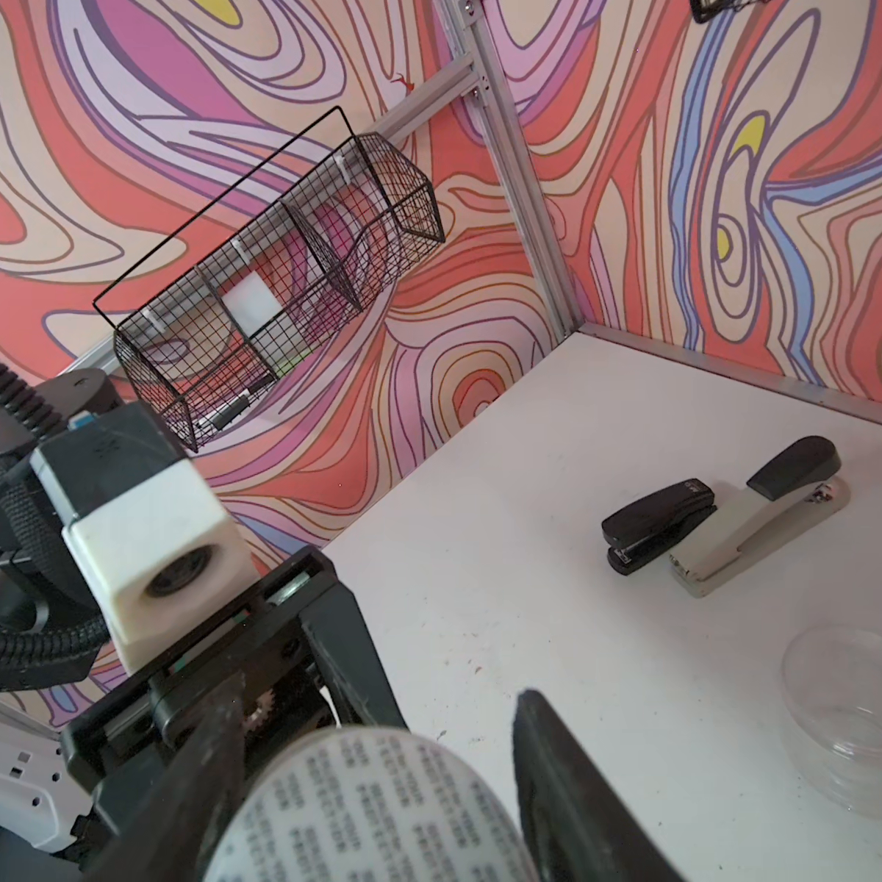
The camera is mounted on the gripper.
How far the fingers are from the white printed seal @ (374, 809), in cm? 1.7
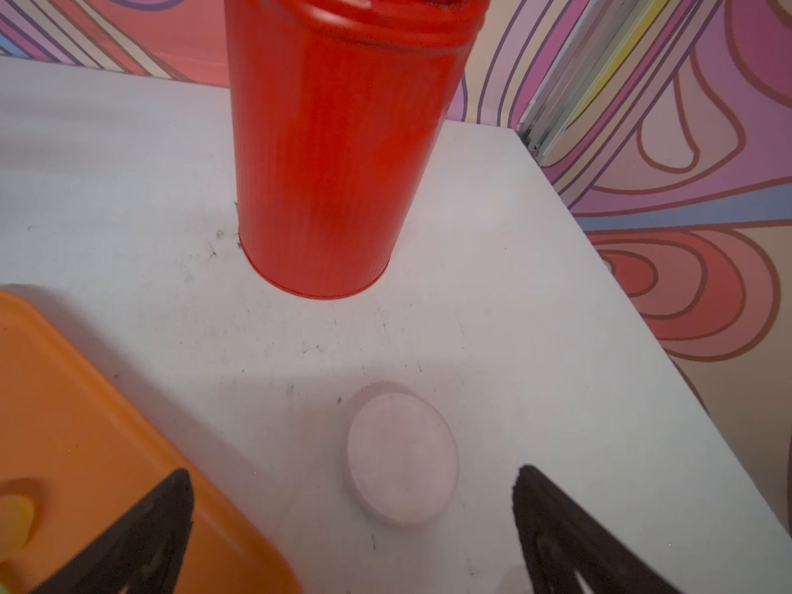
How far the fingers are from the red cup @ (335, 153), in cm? 11.1
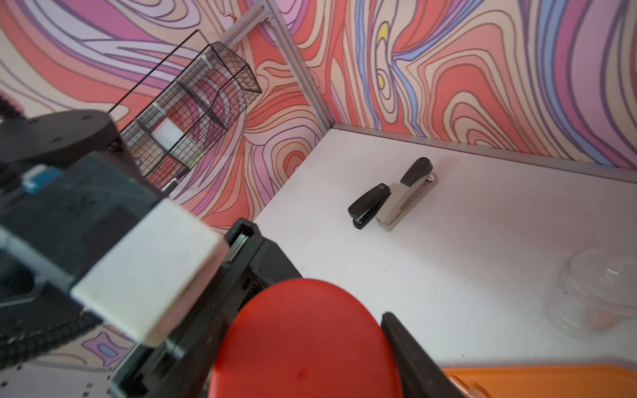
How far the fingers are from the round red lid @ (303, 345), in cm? 2.0
